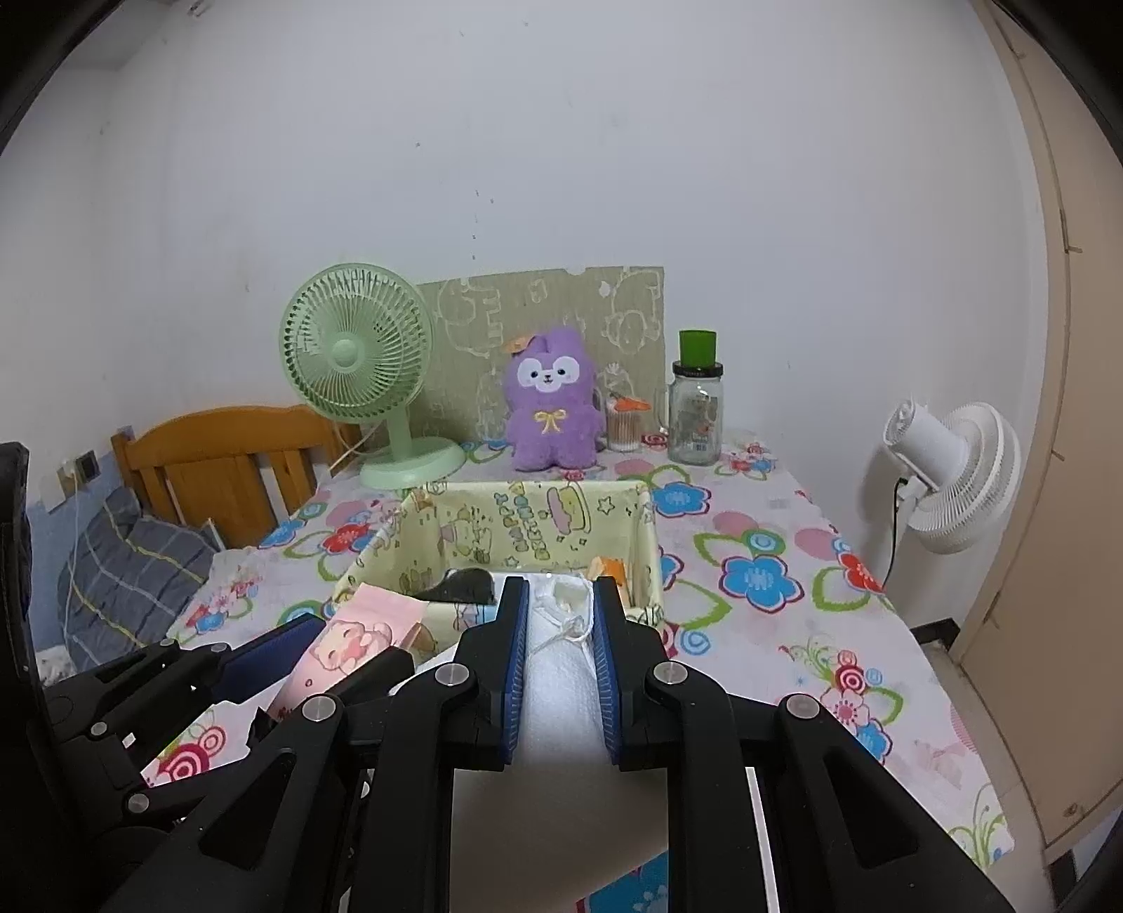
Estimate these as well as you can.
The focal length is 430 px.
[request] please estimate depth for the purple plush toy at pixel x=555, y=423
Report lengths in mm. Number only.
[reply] 588
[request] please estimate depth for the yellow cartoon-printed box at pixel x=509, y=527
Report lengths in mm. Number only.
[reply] 359
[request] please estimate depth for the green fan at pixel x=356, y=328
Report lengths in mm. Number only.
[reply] 461
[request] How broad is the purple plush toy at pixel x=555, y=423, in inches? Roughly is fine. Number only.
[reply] 5
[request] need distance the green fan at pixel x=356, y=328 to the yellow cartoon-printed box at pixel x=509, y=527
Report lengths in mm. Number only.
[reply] 319
